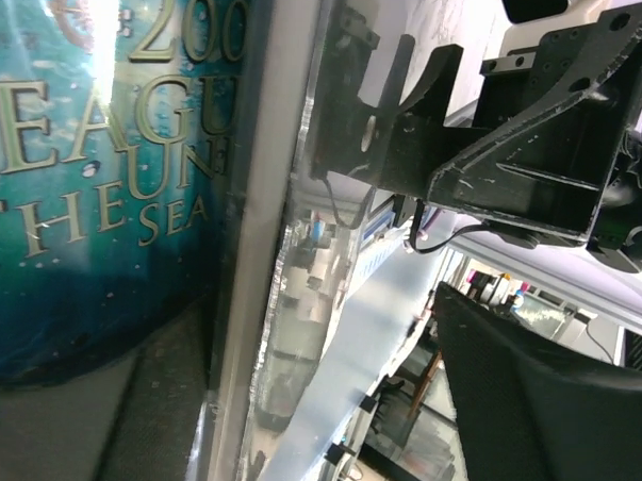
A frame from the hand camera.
- Give me the range from the camera to the spot at pixel 471,399. Use meters.
- 0.093 m from the camera.
- distance from camera to the spot at pixel 620,121 in meters?
- Around 0.174 m.
- Tell me if the spot at pixel 98,476 is nearer to the camera than 0.03 m.
- no
- Work out whether the spot at pixel 548,256 or the spot at pixel 68,260 is the more distant one.
- That's the spot at pixel 548,256.
- Depth of the spot at pixel 20,123 from the viewer in meters?
- The spot at pixel 20,123 sits about 0.074 m away.
- How far does the camera sit from the spot at pixel 622,0 in meters?
- About 0.521 m from the camera.
